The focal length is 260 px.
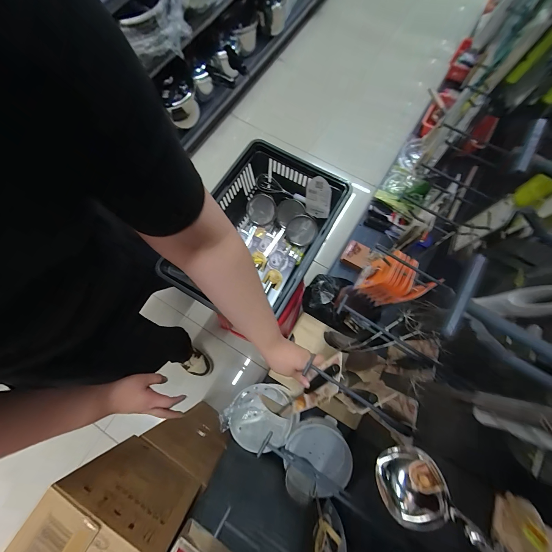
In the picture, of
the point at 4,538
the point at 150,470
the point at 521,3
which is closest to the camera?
the point at 150,470

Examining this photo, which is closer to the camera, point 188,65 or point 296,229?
point 296,229

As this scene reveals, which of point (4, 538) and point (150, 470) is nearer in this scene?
point (150, 470)

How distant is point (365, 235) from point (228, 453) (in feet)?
3.60

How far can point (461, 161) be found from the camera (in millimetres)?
657

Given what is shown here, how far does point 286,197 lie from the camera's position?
0.81 metres

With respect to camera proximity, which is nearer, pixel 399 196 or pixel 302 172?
pixel 302 172

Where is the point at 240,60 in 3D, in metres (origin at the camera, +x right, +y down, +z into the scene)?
(-0.204, -1.242, 1.471)

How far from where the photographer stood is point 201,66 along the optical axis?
1.40m

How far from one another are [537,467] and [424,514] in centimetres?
16.2

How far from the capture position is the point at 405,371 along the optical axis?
55.0 centimetres

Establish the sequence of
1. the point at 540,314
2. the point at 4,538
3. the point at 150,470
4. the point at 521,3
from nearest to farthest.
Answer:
the point at 540,314 < the point at 150,470 < the point at 521,3 < the point at 4,538

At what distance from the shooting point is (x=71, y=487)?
1.417 ft

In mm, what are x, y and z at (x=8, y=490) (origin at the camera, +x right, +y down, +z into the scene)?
(-1278, 1021, 1218)

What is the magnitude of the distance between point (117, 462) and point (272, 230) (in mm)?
725

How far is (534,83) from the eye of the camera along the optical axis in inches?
20.40

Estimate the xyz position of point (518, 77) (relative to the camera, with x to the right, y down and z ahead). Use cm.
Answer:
(49.1, -40.2, 51.6)

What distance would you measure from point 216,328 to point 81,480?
829mm

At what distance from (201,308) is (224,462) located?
67.3 centimetres

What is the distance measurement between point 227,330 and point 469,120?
1.17m

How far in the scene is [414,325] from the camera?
0.41 meters

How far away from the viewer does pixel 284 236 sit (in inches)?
34.07

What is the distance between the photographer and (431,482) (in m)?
0.30
